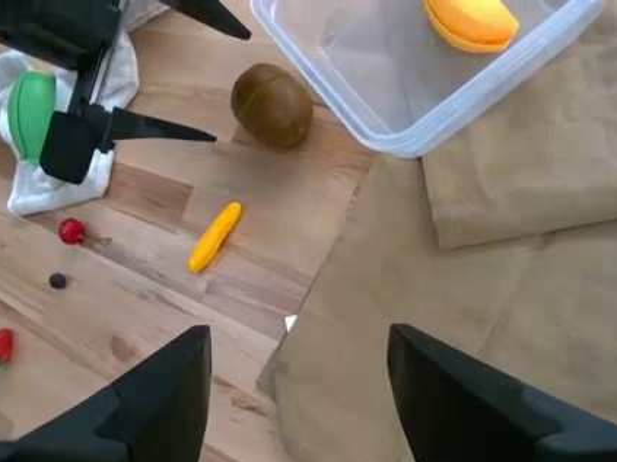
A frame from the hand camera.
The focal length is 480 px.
Prompt: To reach where the red berry at pixel [72, 231] sits, must the brown cloth at pixel [591, 150] move closer to the camera or farther from the camera?
Options: closer | farther
Response: farther

Prompt: Can you say whether moving the gripper left would take it toward the brown cloth at pixel [591, 150]?
Options: No | Yes
Response: No

Prompt: Where is the red berry at pixel [72, 231] relative to the brown cloth at pixel [591, 150] in the image, left or right?
Options: left | right
Response: left

Prompt: Judging by the image, which way, down or up, should the red berry at pixel [72, 231] go to reach the brown cloth at pixel [591, 150]?
Options: down | up
Response: up

